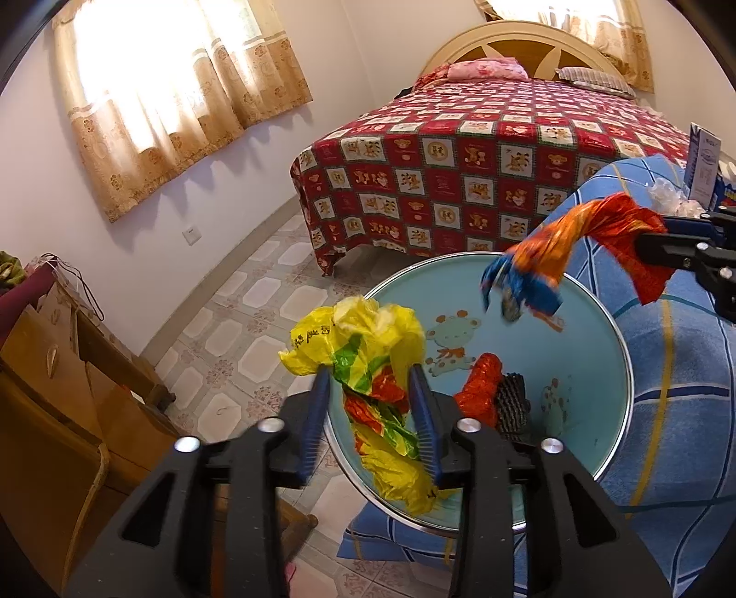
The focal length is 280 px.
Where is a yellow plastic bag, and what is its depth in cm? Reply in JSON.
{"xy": [359, 337], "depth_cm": 11.7}
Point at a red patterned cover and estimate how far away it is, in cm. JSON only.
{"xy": [453, 167], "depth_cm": 63.5}
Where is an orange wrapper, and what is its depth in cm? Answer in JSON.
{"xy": [604, 215], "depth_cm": 11.3}
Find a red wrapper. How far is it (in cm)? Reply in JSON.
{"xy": [476, 395], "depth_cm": 26.5}
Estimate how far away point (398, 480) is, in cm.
10.6
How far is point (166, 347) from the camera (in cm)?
124.4
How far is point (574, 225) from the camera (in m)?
0.119
